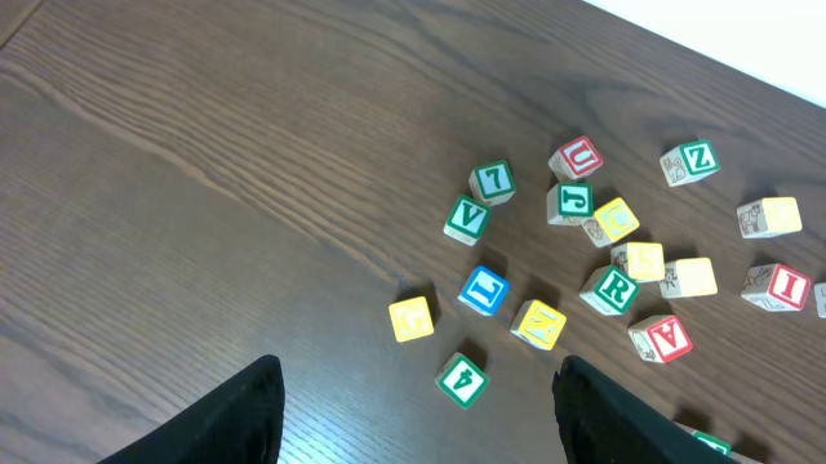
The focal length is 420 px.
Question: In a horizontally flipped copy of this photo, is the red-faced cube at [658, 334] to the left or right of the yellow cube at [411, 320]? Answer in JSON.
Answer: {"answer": "left"}

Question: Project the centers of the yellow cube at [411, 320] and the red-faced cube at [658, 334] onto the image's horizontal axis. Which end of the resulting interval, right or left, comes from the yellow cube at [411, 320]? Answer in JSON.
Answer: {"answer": "left"}

